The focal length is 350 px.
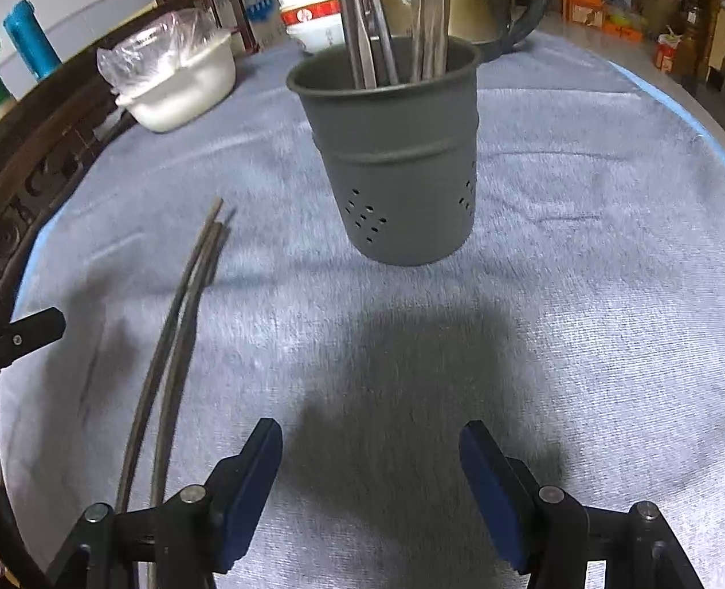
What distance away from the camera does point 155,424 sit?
0.164 m

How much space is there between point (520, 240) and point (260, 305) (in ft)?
0.487

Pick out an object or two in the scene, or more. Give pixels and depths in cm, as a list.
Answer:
- grey perforated utensil holder (396, 157): 12.8 cm

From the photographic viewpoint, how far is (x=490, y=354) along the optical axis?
150mm

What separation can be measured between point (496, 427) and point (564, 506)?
0.233 ft

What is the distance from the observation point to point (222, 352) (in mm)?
180

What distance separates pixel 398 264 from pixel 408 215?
3.7 cm

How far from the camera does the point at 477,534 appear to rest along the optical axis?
4.33 inches

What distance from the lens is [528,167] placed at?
212 mm

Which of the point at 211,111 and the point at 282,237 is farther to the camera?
the point at 211,111

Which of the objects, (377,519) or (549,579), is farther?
(377,519)

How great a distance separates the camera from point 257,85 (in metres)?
0.403

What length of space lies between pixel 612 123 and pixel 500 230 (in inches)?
7.88

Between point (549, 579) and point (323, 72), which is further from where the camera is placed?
point (323, 72)

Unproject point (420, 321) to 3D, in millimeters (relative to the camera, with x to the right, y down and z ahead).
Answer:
(28, 13, 166)

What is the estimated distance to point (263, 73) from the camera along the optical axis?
43.2 cm

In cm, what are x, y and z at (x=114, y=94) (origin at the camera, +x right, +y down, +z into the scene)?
(-46.8, -39.8, 46.6)

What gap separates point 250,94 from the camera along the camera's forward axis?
389 millimetres
